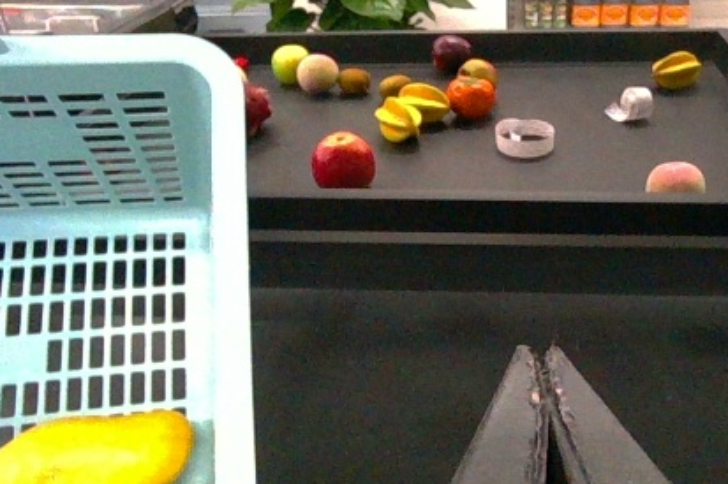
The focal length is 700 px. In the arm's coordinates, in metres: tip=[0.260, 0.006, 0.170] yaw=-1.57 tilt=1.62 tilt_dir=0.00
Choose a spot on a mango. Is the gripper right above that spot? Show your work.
Mango: pixel (85, 465)
Going straight down, the gripper lands: below the picture
Gap right in the picture: about -0.244 m
Gap up in the picture: about 0.221 m
Picture right, in the arm's axes = (cos(yaw), sin(yaw)) = (cos(-1.57), sin(-1.57)) = (0.001, -1.000)
Picture up, in the arm's axes = (-sin(yaw), cos(yaw)) = (1.000, 0.001)
Move = gap right * picture right + gap up * picture up = -0.244 * (0.001, -1.000) + 0.221 * (1.000, 0.001) = (0.221, 0.244) m
New position = tip + move = (0.260, 0.006) + (0.221, 0.244) = (0.481, 0.250) m
Length of the move = sqrt(0.221^2 + 0.244^2) = 0.329 m
Lined up (within 0.02 m)? 0.329 >= 0.02, so no
